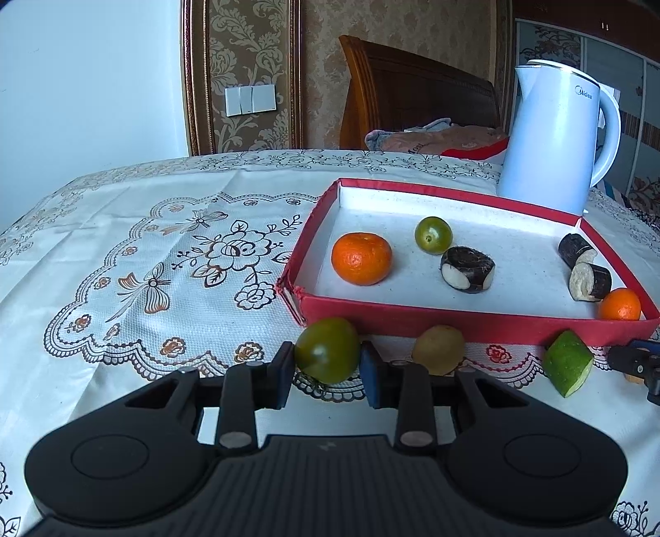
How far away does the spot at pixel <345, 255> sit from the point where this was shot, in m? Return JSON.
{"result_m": 0.213}
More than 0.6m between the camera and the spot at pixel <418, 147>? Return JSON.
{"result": true}
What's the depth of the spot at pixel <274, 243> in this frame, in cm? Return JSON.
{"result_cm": 27.7}
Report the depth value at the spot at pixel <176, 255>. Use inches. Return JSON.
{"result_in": 10.0}
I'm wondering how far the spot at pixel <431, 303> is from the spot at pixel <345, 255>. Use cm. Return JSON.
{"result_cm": 7.0}
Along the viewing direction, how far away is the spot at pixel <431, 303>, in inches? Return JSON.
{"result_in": 8.3}
